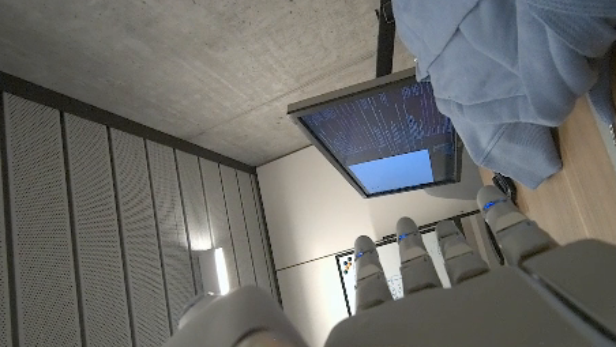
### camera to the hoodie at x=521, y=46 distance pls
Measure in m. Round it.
0.19 meters

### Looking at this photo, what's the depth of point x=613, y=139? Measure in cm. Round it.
20 centimeters

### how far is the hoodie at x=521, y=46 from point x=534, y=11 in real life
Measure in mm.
34 millimeters

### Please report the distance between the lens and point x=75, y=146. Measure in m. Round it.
1.53 meters

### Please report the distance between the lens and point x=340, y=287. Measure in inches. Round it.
88 inches

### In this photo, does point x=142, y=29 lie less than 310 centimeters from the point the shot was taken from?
yes

